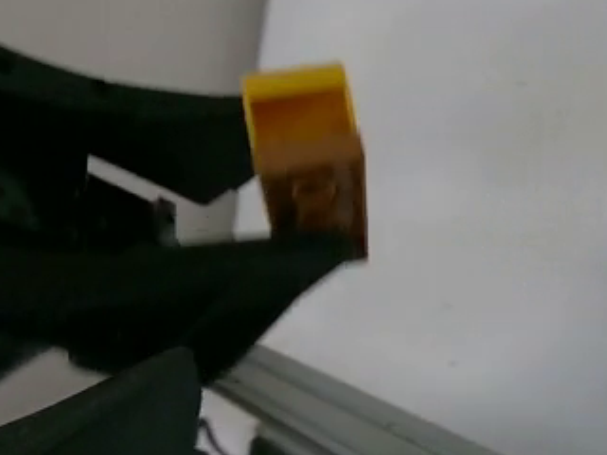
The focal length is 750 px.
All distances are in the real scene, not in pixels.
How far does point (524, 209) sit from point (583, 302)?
78mm

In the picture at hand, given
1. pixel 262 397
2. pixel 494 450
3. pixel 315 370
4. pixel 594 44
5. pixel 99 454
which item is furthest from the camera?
pixel 262 397

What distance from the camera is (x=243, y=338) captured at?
0.277 m

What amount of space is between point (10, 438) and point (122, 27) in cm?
80.5

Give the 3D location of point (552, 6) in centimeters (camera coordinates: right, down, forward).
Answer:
(15.7, -14.1, 46.0)

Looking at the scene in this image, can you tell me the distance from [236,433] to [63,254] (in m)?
0.568

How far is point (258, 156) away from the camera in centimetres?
23.3

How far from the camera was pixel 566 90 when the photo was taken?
0.441 metres

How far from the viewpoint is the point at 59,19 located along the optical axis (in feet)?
2.724

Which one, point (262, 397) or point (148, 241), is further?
point (262, 397)

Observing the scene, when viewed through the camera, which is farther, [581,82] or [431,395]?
[431,395]

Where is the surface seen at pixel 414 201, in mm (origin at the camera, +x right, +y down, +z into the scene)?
(85, -19, 566)

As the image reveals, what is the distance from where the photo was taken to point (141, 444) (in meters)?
0.126

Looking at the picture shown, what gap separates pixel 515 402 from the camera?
444 mm

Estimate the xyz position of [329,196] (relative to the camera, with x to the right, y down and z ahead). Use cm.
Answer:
(0.9, -1.0, 24.3)

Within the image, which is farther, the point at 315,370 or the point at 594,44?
the point at 315,370

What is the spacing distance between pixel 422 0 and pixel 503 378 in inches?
12.19

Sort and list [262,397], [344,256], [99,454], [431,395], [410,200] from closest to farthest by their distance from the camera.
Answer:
[99,454] < [344,256] < [431,395] < [410,200] < [262,397]

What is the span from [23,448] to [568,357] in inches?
14.46

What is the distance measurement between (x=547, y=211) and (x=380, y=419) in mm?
225

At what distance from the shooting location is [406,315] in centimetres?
55.5

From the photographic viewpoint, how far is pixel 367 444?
1.924 ft

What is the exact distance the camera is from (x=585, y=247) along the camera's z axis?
410 mm
